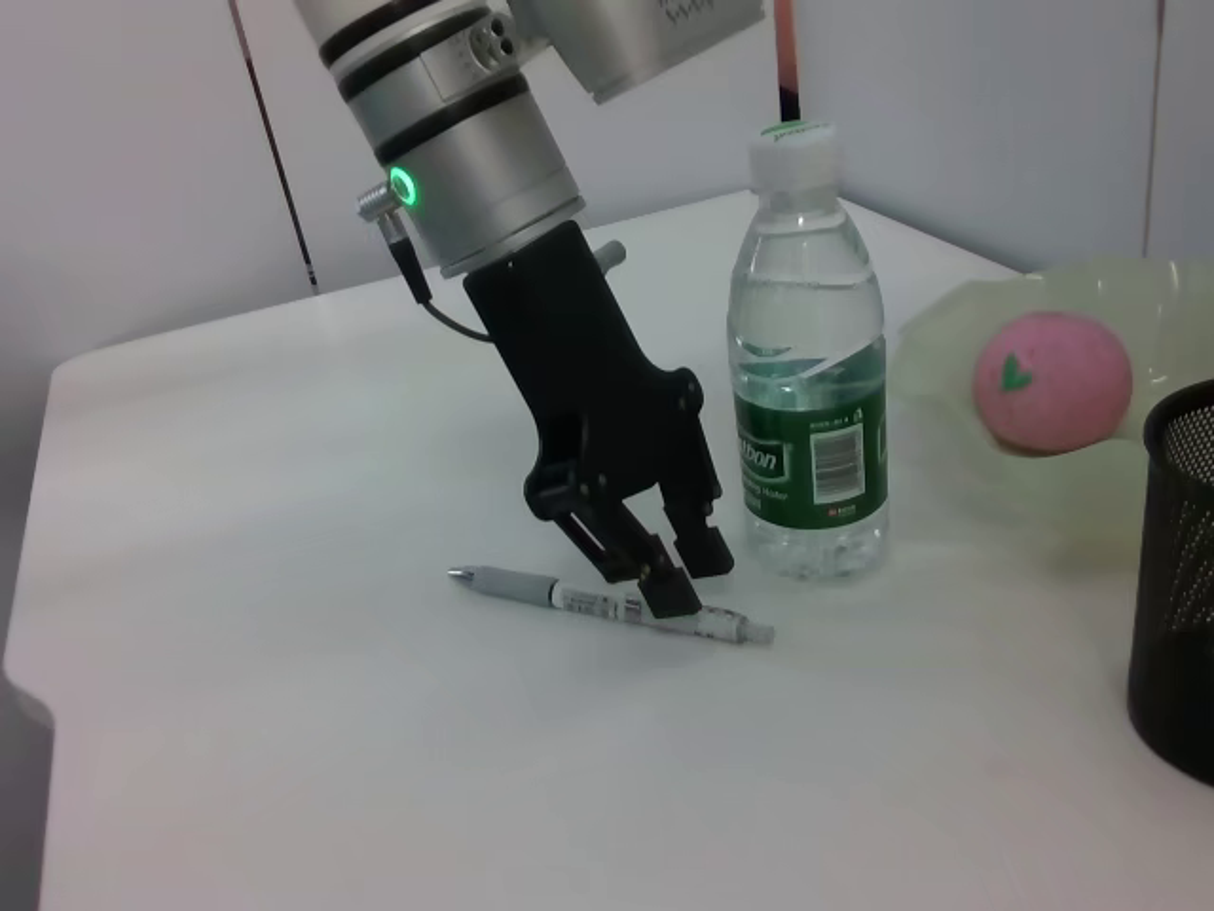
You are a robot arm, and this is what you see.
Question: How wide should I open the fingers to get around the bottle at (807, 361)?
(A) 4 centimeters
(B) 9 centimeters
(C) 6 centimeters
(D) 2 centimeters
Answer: C

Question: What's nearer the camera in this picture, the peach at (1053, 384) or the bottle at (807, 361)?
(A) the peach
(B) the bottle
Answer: B

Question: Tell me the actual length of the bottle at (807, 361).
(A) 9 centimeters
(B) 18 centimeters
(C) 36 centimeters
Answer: B

